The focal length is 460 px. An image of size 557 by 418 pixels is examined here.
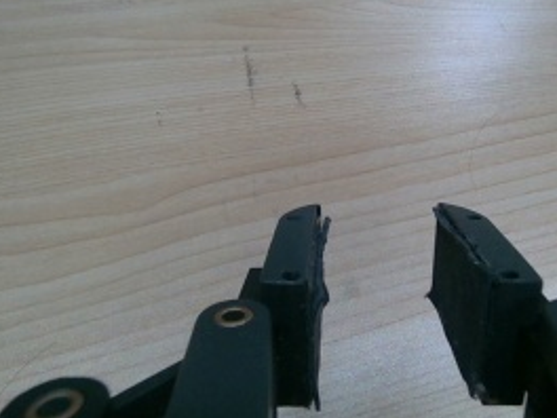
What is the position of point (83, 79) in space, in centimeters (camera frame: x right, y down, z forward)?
(-9.1, -6.2, 23.0)

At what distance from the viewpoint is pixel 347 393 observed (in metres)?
0.14

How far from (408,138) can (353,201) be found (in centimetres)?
4.3

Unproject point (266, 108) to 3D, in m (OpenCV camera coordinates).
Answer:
(-0.005, -0.046, 0.213)

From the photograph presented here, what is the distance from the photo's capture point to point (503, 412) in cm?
13.4

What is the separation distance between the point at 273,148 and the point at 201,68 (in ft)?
0.21

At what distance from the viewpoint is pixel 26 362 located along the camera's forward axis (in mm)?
156

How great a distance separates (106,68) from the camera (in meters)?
0.23

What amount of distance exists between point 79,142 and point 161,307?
8.9cm

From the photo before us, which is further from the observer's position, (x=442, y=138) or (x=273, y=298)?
(x=442, y=138)

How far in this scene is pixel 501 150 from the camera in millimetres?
191

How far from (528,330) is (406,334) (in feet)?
0.27

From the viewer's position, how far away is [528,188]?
0.18m

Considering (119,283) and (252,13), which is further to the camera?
(252,13)

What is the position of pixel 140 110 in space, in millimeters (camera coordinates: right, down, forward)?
(-61, -44, 216)

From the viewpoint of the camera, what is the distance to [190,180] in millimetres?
193

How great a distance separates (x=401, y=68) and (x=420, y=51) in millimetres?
17

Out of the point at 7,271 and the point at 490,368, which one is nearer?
the point at 490,368

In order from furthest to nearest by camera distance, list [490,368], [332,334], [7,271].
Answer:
[7,271], [332,334], [490,368]

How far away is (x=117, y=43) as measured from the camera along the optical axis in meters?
0.24

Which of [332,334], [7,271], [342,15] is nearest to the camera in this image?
[332,334]

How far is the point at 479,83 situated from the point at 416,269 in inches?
4.31

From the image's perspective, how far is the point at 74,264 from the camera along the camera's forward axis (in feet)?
0.57
